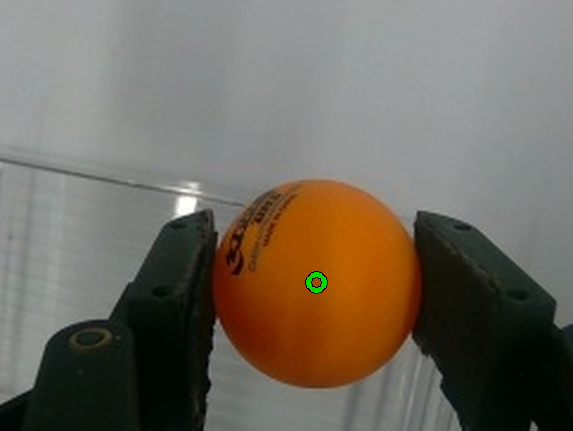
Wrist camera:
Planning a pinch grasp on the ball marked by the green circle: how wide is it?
Approximately 3.4 cm

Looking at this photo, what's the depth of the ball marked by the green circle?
Approximately 7.5 cm

